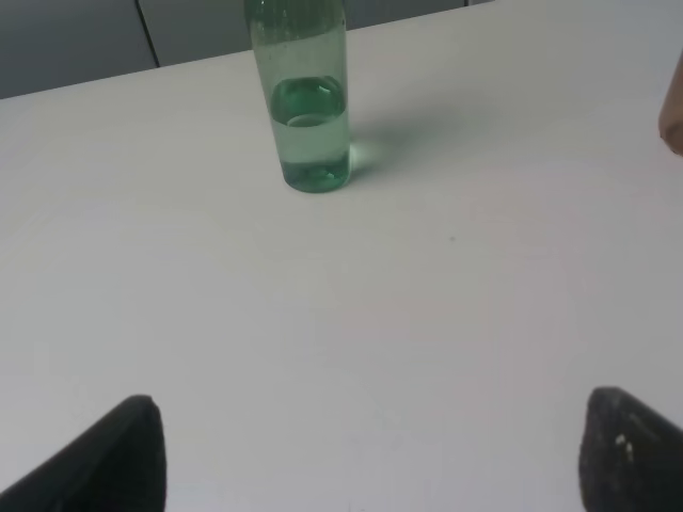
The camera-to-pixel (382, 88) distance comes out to 601 mm.
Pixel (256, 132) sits 576 mm from the camera.
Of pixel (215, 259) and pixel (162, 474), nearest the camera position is pixel (162, 474).
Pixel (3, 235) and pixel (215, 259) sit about 171 mm from each other.
